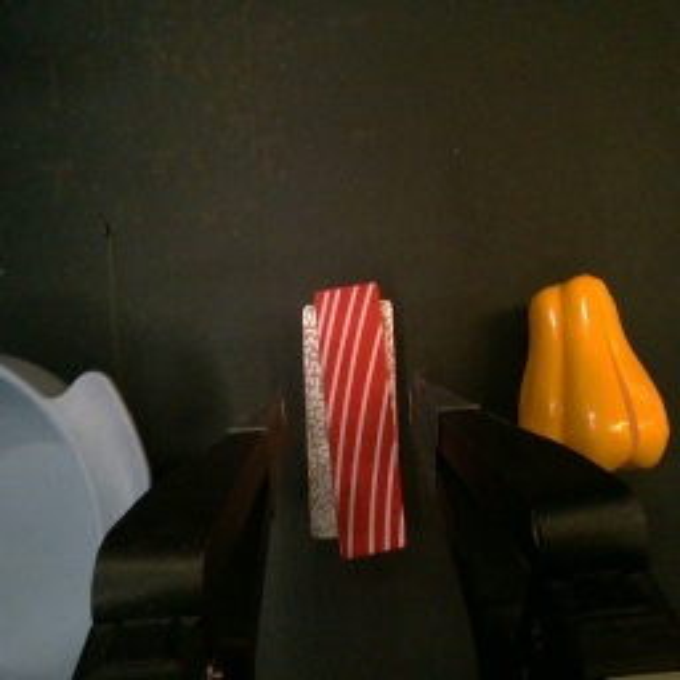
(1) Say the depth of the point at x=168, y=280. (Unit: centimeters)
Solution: 17.2 centimeters.
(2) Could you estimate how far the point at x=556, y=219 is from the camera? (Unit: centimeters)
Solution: 17.2 centimeters.
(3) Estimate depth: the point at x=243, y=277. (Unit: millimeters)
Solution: 171 millimeters.
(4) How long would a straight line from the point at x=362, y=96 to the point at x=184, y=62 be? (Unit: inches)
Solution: 3.0 inches.
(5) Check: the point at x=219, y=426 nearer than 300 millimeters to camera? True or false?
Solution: True.
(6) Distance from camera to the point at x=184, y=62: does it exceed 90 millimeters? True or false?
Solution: True.
